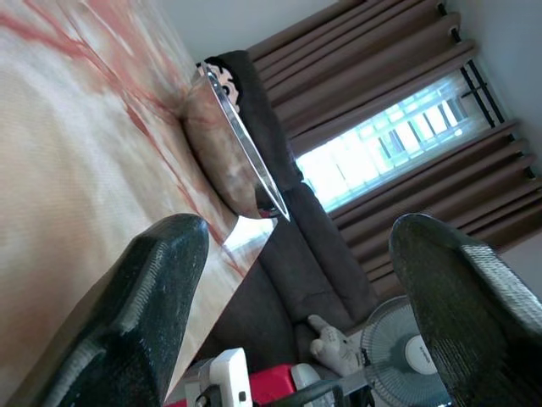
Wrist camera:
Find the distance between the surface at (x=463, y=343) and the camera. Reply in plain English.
The depth is 2.7 in.

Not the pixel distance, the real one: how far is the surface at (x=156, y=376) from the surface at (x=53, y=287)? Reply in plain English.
Best guess: 1.7 in.

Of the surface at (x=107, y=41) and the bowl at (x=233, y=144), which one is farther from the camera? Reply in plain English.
The bowl at (x=233, y=144) is more distant.

